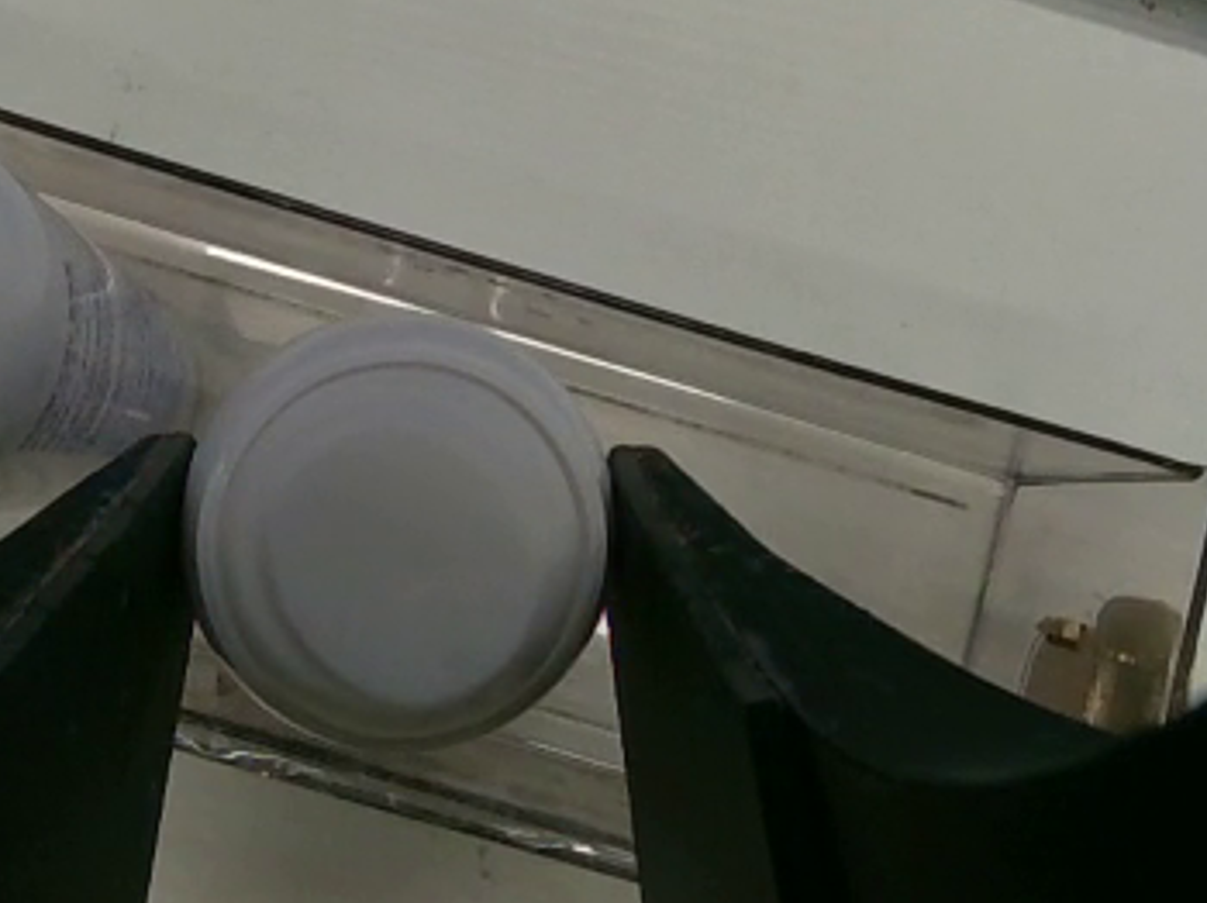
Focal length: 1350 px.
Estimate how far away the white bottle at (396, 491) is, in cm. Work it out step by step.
Real size ≈ 3.9 cm
Endpoints: (396, 322), (396, 749)
Size in pixels = 749 − 322 = 427 px
Distance from the camera = focal length × real size ÷ size in pixels = 1350 × 3.9 ÷ 427 = 12.3 cm
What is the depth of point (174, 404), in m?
0.21
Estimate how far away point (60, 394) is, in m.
0.14
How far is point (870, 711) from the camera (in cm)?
7.5
